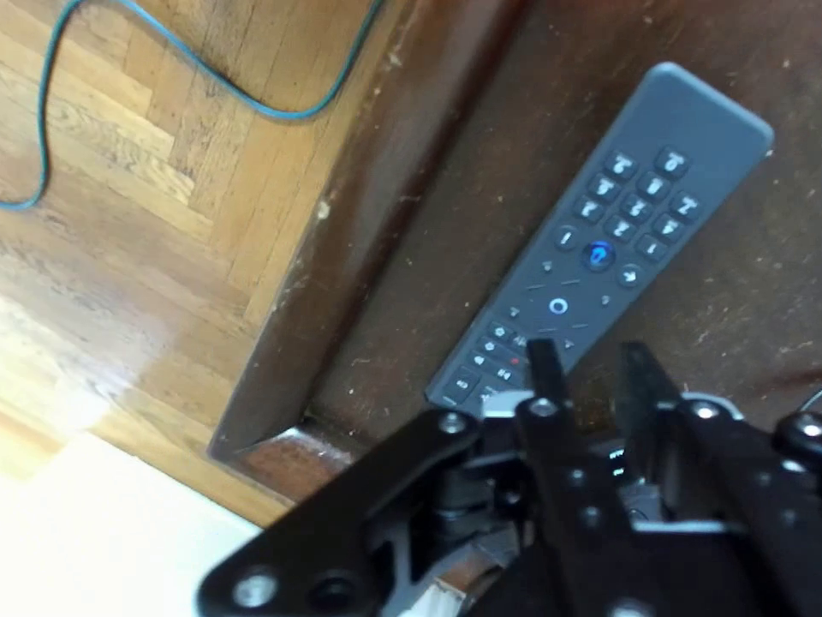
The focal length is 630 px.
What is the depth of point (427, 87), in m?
0.213
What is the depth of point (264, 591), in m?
0.081
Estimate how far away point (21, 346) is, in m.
1.326
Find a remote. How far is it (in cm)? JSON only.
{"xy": [683, 144], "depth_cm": 20.2}
